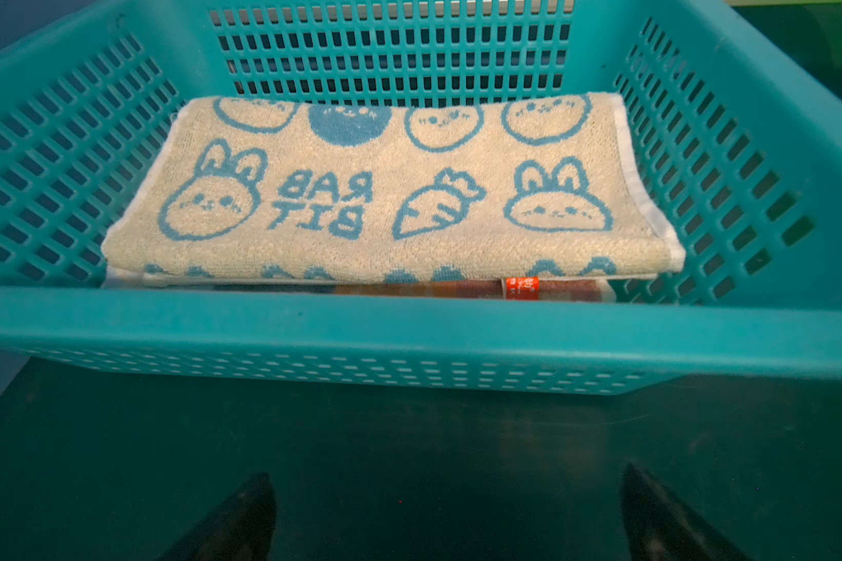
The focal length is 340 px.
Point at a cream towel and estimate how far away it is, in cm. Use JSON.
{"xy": [385, 196], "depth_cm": 18.4}
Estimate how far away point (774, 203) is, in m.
0.113
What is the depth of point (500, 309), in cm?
7.8
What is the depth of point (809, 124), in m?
0.104
